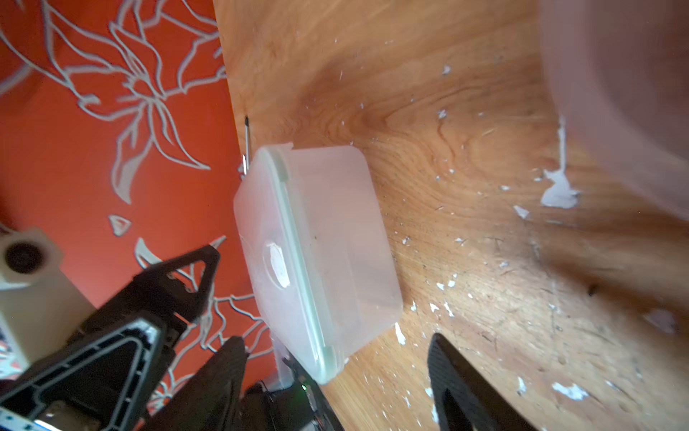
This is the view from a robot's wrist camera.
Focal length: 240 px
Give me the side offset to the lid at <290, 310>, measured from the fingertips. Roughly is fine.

0.03 meters left.

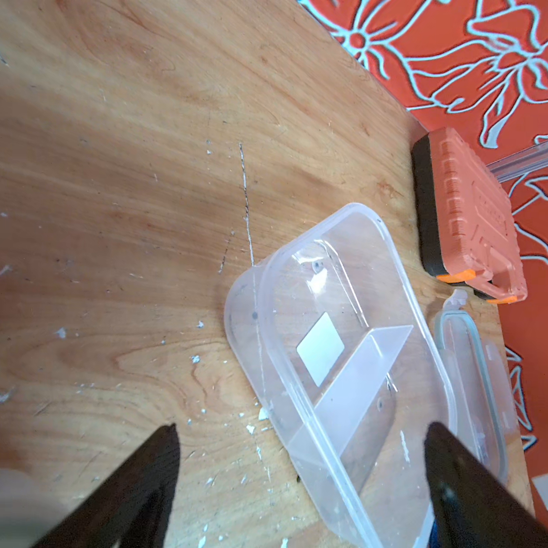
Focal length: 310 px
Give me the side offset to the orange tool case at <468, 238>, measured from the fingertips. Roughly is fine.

0.21 meters right.

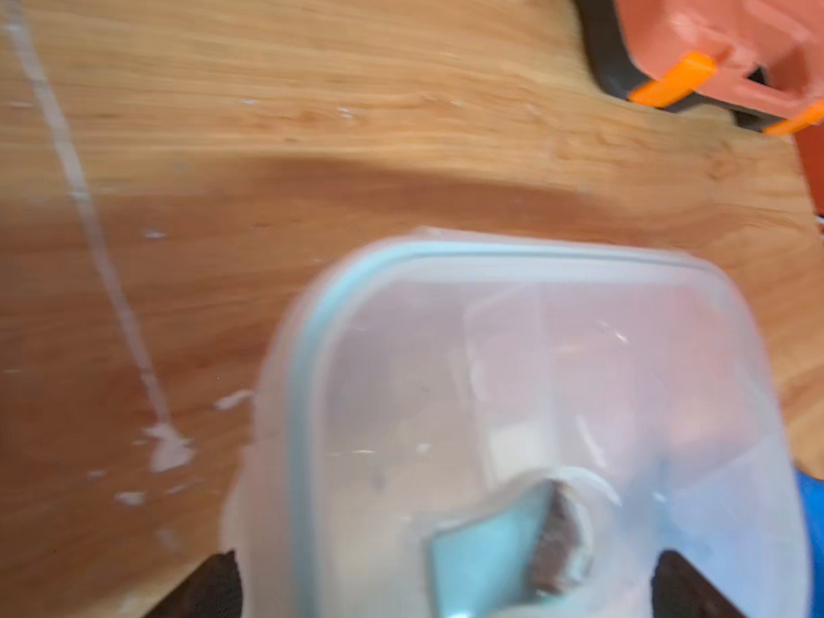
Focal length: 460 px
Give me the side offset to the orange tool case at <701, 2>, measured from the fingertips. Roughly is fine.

0.14 meters right.

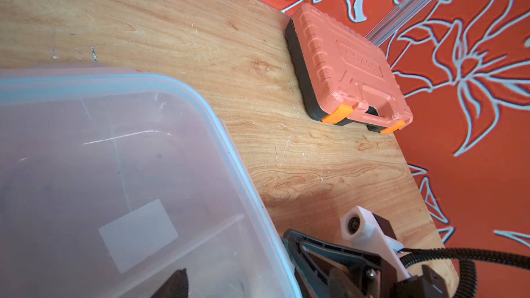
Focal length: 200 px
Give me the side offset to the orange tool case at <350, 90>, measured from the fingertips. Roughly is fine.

0.15 meters right.

